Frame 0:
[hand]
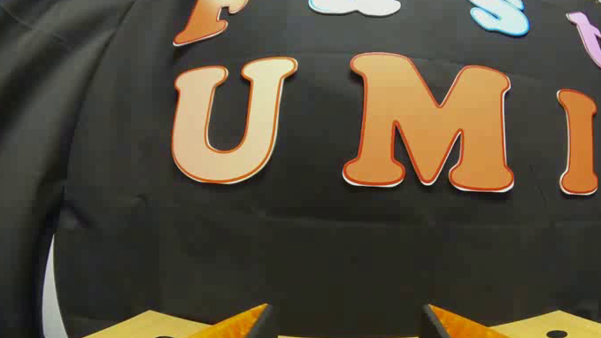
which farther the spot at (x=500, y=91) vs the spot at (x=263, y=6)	The spot at (x=263, y=6).
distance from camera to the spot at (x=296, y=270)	22 in.
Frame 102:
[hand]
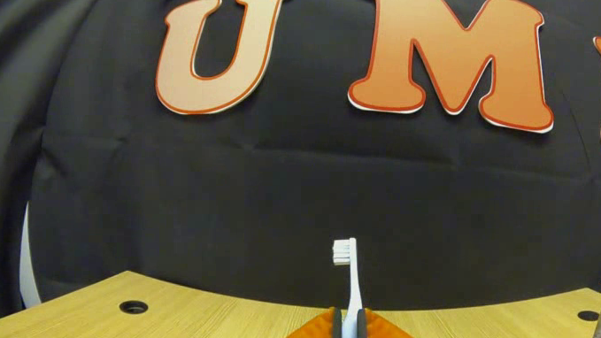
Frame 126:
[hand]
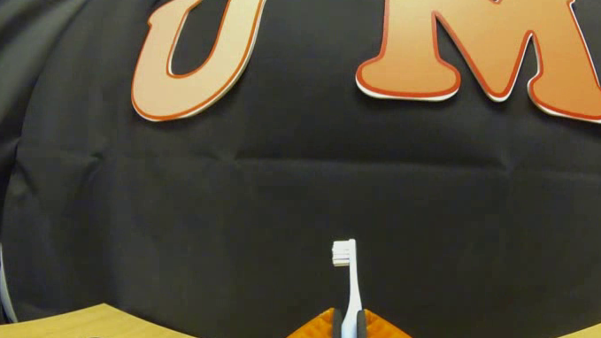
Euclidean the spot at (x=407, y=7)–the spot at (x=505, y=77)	6 in.
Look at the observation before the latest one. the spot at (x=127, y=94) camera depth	21 in.
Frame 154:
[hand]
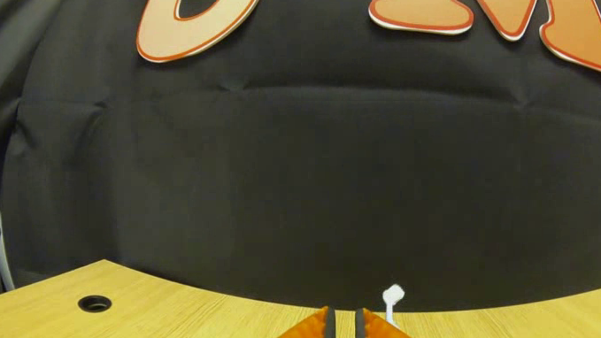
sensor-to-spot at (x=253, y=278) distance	14 in.
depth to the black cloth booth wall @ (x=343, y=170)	12 in.
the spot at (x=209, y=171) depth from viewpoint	14 in.
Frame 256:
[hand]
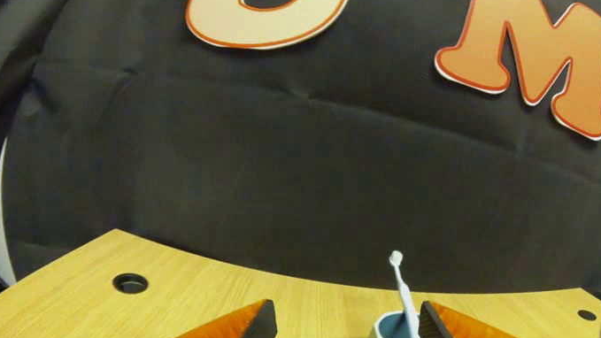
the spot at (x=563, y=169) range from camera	14 in.
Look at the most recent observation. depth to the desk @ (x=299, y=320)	14 in.
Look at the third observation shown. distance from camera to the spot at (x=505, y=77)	10 in.
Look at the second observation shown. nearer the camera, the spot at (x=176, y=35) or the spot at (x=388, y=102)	The spot at (x=388, y=102).
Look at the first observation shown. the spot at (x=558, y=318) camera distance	15 in.
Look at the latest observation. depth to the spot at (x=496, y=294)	17 in.
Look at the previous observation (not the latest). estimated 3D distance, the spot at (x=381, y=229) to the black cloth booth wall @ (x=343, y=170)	4 in.
